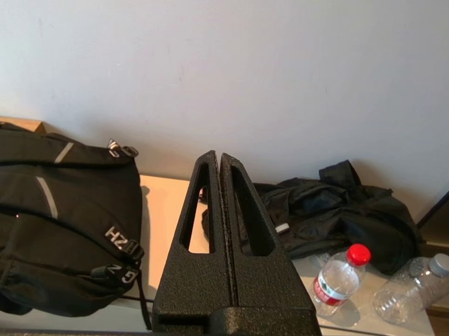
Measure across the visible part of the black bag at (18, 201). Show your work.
Real size ~ 33.0 cm
Opposite edges: (14, 313), (22, 129)
Apparent size = sqrt((22 - 14)**2 + (313 - 129)**2) = 184 px
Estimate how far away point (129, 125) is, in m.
0.728
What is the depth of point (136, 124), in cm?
72.4
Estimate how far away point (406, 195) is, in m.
0.762
